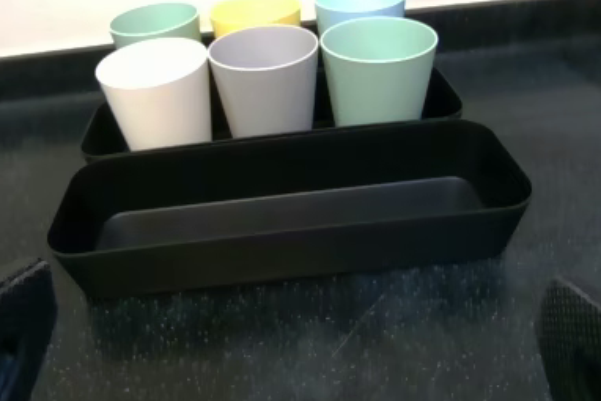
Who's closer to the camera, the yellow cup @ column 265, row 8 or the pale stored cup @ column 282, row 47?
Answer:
the pale stored cup
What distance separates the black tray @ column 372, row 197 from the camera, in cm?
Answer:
34.8 centimetres
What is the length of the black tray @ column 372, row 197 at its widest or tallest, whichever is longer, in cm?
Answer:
27.6 centimetres
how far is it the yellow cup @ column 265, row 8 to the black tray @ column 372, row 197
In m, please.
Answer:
0.205 metres
